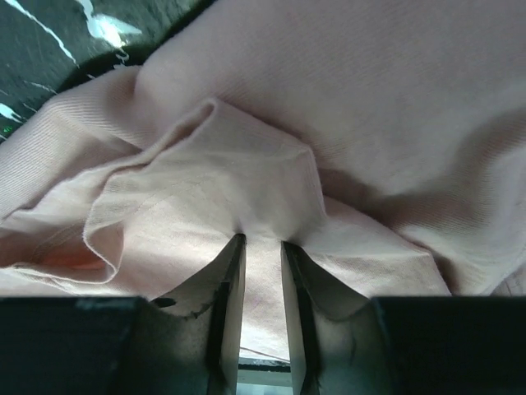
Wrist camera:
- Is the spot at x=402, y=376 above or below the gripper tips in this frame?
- below
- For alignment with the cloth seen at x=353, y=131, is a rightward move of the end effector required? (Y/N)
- Y
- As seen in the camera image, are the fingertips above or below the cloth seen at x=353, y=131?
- below
